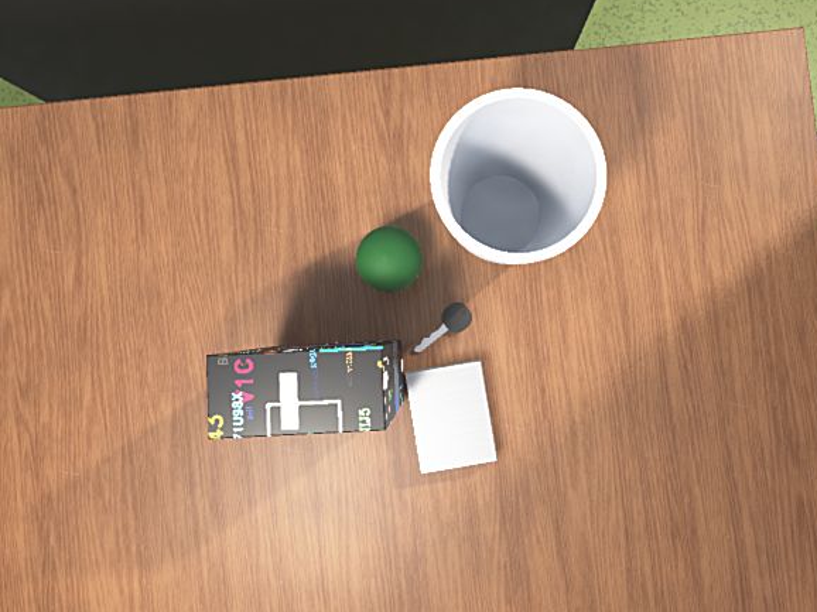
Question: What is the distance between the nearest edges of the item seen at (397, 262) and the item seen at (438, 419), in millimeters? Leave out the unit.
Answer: 56

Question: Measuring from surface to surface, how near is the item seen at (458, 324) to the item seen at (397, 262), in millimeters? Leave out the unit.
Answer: 31

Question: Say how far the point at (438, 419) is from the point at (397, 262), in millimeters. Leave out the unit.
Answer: 112

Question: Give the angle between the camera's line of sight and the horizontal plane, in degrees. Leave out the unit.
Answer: 86

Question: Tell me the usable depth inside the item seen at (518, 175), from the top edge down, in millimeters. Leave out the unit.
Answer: 119

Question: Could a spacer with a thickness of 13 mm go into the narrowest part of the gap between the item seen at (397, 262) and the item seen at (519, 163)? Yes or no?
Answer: Yes

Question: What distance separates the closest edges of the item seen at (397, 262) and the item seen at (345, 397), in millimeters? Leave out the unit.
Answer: 33

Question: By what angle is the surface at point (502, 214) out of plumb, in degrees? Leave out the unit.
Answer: 90

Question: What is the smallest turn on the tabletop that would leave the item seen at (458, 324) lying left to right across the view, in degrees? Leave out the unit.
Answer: 38

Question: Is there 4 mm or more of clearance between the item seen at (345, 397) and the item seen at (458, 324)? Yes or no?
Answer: Yes

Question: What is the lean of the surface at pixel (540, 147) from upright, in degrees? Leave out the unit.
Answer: 6

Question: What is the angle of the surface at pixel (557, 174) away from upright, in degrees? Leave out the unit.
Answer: 6

